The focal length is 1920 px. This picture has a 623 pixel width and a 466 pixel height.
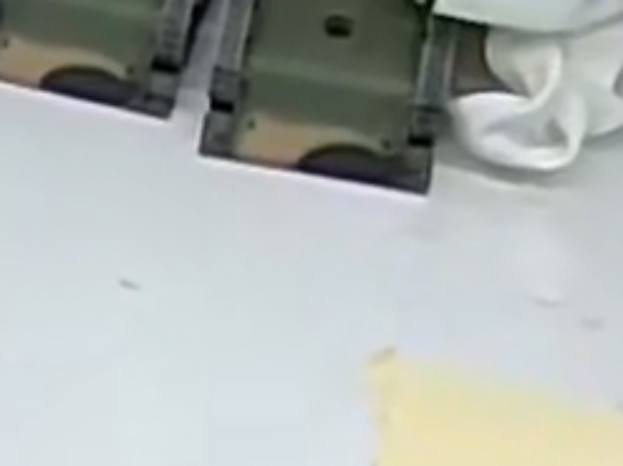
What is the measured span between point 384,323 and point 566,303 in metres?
0.033

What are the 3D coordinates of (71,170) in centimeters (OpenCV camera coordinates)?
(-4.5, -1.2, 35.6)

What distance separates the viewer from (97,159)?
1.169 feet

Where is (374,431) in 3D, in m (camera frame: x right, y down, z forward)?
(0.010, 0.033, 0.325)

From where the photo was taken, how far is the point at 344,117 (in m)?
0.357

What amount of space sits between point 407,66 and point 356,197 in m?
0.027

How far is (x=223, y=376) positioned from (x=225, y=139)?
0.051 metres

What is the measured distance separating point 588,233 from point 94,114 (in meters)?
0.094

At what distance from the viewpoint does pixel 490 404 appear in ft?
1.086

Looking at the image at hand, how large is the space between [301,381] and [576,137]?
72mm

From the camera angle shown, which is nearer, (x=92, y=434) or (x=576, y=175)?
(x=92, y=434)

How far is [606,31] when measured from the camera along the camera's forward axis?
364mm

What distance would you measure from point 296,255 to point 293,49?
0.042 metres

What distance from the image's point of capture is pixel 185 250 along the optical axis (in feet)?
1.129

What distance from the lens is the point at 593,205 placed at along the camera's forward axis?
1.174 ft

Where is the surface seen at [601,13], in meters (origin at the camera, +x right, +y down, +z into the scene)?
(0.053, -0.041, 0.361)

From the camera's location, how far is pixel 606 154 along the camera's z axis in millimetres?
365

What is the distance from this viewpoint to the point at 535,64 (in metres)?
0.356

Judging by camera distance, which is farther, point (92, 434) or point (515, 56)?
point (515, 56)

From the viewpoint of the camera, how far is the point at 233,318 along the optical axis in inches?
13.23
